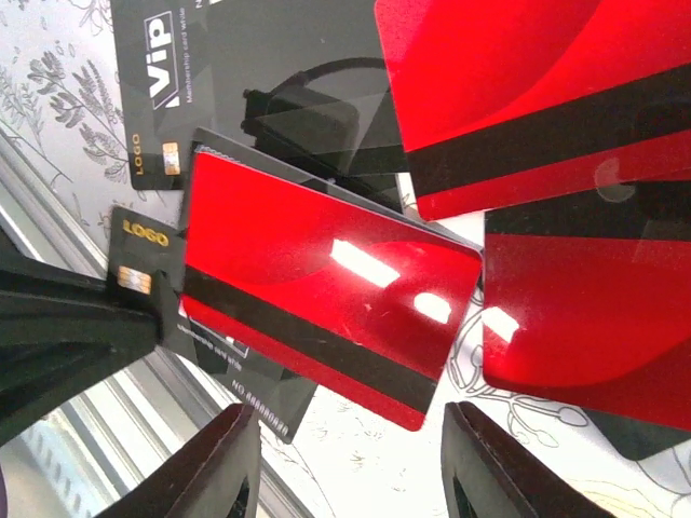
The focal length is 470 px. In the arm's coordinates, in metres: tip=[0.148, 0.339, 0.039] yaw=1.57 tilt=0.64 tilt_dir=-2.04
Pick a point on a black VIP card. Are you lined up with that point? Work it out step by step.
Black VIP card: at (159, 27)
Going straight down, the gripper lands at: (419, 380)
Offset right in the picture ≈ -0.097 m
Offset up in the picture ≈ 0.103 m
Picture right, in the arm's axes = (cos(yaw), sin(yaw)) = (cos(1.57), sin(1.57)) = (0.001, 1.000)
Picture up, in the arm's axes = (-sin(yaw), cos(yaw)) = (-1.000, 0.001)
Move = offset right × picture right + offset up × picture up = -0.097 × (0.001, 1.000) + 0.103 × (-1.000, 0.001) = (-0.103, -0.097) m
Target = tip + move = (0.148, 0.339) + (-0.103, -0.097) = (0.045, 0.242) m
Distance to move = √((-0.103)² + (-0.097)²) = 0.141 m
Lined up (within 0.02 m)? 0.141 ≥ 0.02, so no
